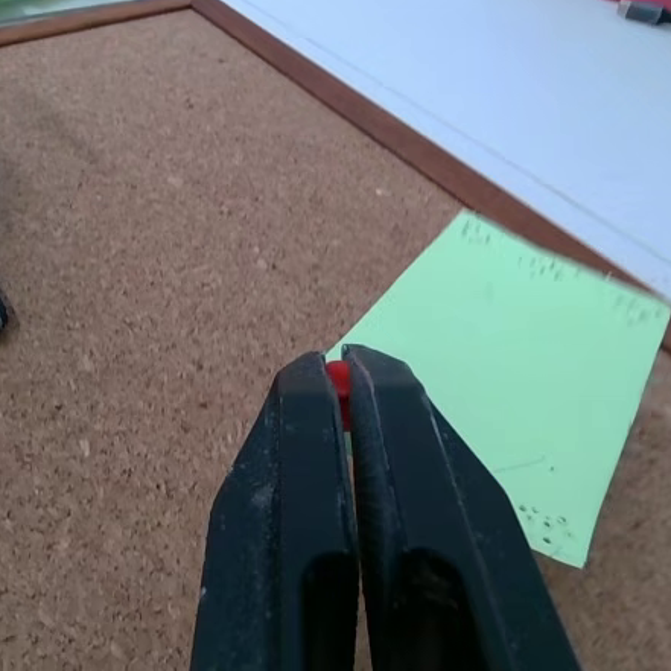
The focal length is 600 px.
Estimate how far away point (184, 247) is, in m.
0.189
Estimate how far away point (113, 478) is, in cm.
13.5
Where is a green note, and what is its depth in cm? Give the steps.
Location: (531, 347)
Edge pixels: (418, 258), (621, 445)
Span in pixels = √((621 - 418)² + (445 - 258)²) = 276 px
Physical span ≈ 7.0 cm
Depth = focal length · physical span / span in pixels = 600 · 7.0 / 276 = 15.2 cm
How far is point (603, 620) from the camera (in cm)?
11.9
